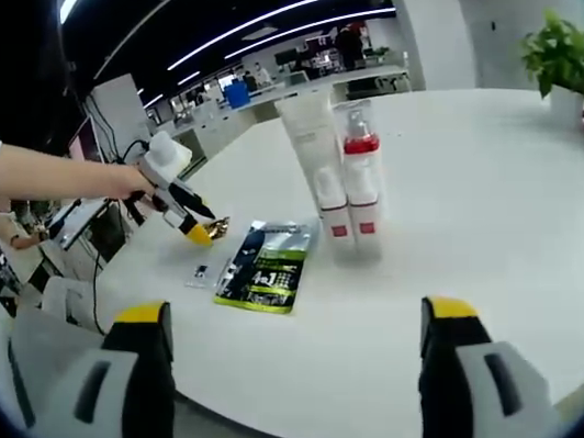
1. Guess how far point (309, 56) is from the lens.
approximately 396.6 cm
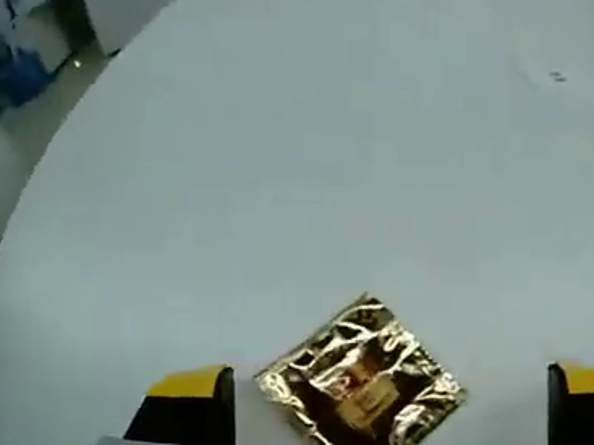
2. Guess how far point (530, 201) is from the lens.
approximately 16.1 cm
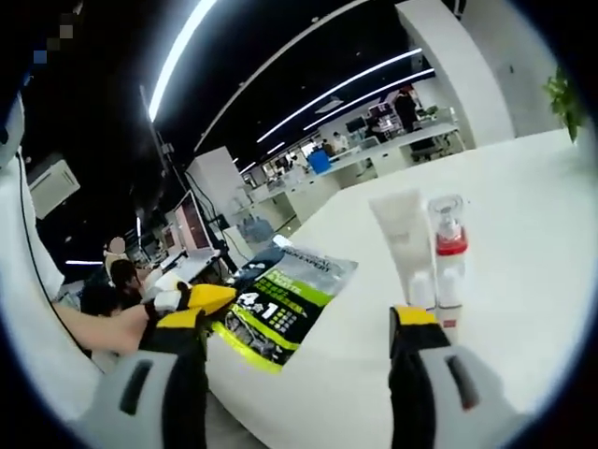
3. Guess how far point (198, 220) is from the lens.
approximately 63.7 cm
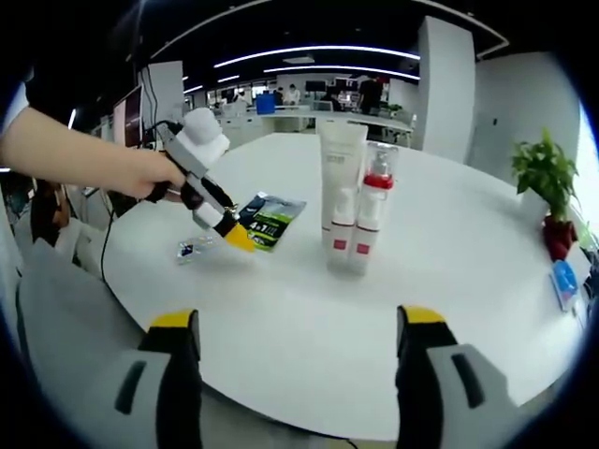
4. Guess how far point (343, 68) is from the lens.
approximately 405.4 cm
